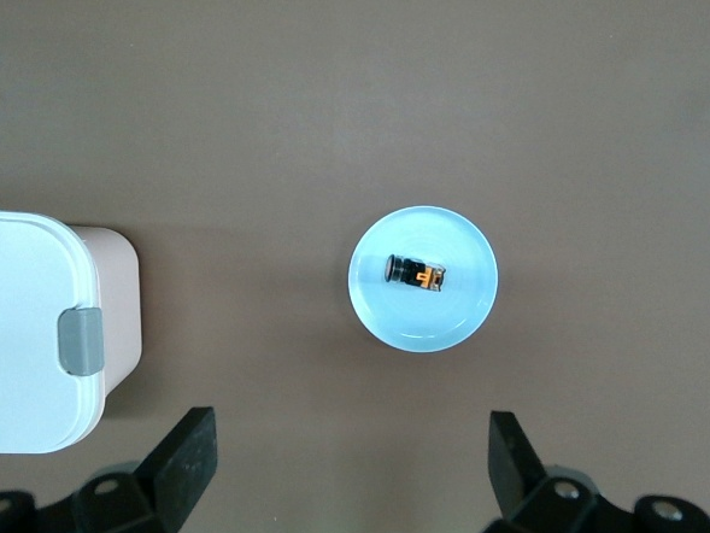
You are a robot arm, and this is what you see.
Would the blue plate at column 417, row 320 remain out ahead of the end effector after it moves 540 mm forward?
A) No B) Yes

A

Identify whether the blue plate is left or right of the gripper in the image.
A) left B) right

B

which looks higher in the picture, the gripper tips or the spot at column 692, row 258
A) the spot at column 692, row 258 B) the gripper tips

A

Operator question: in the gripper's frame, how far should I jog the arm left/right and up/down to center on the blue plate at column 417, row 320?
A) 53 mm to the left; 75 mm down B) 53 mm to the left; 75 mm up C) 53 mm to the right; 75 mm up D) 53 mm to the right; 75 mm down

D

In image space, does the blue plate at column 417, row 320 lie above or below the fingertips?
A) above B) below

A

